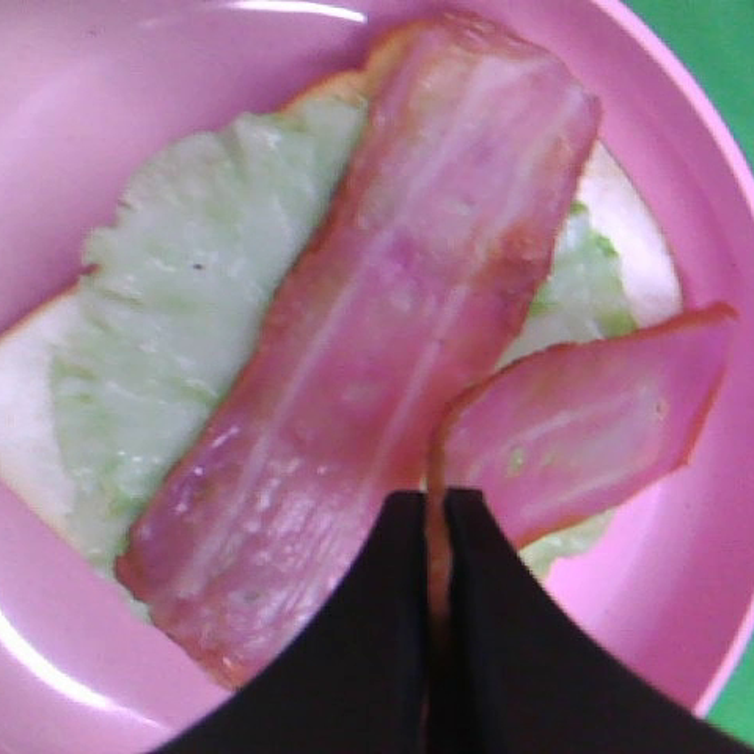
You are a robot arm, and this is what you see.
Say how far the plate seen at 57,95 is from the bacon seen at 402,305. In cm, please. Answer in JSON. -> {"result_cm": 8.0}
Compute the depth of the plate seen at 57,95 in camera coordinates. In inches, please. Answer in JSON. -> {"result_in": 6.0}
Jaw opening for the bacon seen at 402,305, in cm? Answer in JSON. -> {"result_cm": 3.8}
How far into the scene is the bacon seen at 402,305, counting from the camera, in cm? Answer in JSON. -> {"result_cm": 14.7}
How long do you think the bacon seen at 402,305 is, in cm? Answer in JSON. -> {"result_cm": 13.5}
